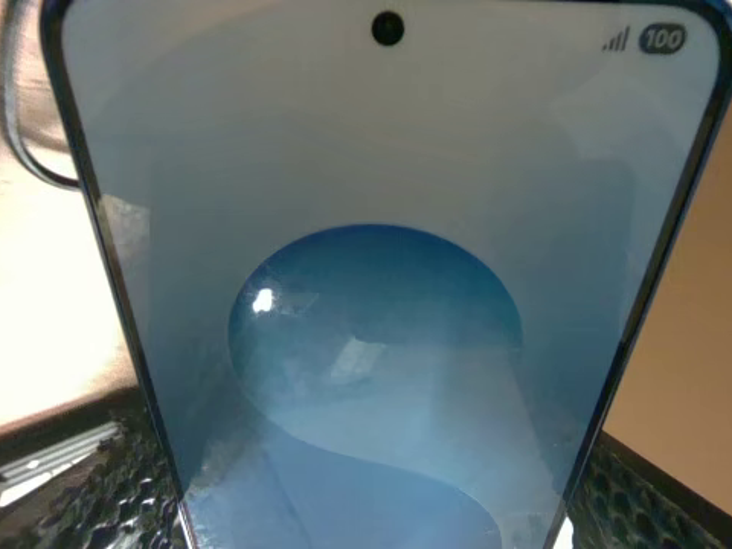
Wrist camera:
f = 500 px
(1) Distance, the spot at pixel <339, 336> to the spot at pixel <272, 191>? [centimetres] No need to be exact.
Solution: My estimate is 2 centimetres.
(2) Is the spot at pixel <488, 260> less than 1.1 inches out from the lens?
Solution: no
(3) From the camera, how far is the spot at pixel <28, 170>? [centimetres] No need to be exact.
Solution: I'd say 18 centimetres.
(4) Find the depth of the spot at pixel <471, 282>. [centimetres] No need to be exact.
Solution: Roughly 7 centimetres from the viewpoint.
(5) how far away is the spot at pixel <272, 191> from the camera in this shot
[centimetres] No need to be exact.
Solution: Around 6 centimetres.
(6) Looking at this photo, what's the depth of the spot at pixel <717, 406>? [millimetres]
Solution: I'd say 690 millimetres.
